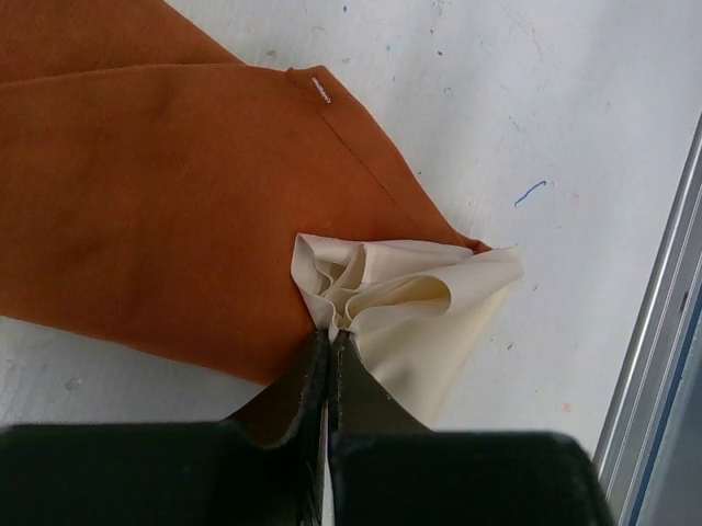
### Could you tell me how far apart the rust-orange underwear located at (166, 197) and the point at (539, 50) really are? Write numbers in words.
seventeen centimetres

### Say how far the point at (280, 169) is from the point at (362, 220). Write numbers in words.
three centimetres

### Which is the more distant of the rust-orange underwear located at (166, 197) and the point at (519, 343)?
the point at (519, 343)

